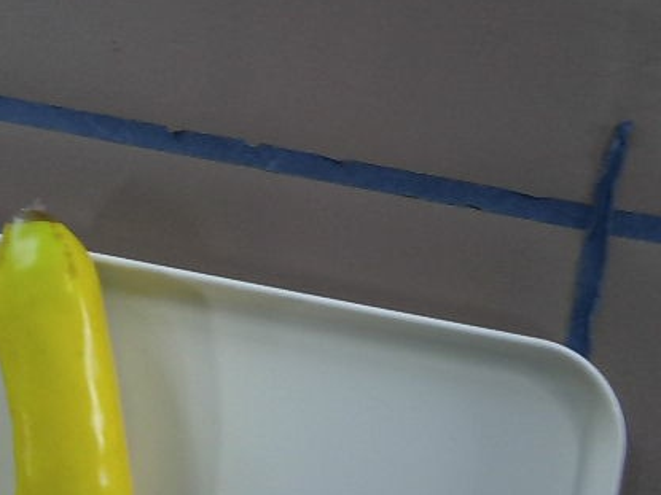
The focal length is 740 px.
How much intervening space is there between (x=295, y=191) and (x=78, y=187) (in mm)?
80

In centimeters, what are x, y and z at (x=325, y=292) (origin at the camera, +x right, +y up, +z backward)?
(-0.2, -1.6, -26.4)

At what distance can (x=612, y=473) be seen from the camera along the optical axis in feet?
0.83

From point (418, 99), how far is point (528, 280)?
76mm

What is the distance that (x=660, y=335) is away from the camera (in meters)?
0.26

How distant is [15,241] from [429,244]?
0.14 m

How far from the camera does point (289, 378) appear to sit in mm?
259

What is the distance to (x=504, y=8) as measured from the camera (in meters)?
0.27

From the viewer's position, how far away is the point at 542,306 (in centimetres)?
26.2

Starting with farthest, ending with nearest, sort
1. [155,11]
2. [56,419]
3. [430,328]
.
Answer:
[155,11], [430,328], [56,419]

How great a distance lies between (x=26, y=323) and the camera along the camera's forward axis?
221 millimetres

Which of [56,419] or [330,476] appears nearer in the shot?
[56,419]

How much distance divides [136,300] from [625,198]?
177 mm

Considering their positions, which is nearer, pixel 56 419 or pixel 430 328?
pixel 56 419

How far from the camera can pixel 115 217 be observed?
269mm

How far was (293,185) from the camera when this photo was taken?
0.27m

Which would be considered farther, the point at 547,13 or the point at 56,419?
the point at 547,13

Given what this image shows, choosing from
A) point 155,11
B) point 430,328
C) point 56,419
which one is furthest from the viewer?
point 155,11

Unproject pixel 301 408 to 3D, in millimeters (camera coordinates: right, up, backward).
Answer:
(-10, -56, -258)

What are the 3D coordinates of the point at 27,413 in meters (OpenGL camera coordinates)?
(-0.090, -0.049, -0.219)

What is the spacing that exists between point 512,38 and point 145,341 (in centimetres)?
17.2

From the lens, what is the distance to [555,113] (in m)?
0.27

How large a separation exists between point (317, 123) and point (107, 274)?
9.3 centimetres
